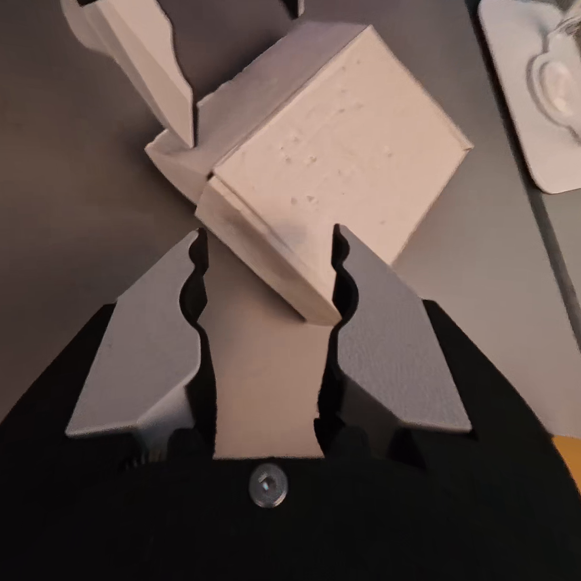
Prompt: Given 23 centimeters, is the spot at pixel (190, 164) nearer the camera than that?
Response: yes

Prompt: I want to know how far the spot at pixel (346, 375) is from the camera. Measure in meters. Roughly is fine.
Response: Looks like 0.07 meters.

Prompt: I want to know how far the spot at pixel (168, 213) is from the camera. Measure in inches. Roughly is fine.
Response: 7 inches, roughly.

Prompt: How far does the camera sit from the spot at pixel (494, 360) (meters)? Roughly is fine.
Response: I'd estimate 0.29 meters.

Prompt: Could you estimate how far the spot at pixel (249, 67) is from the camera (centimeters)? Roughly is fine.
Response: Approximately 19 centimeters.

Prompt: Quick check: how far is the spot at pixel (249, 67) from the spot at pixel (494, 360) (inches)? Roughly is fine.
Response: About 12 inches.

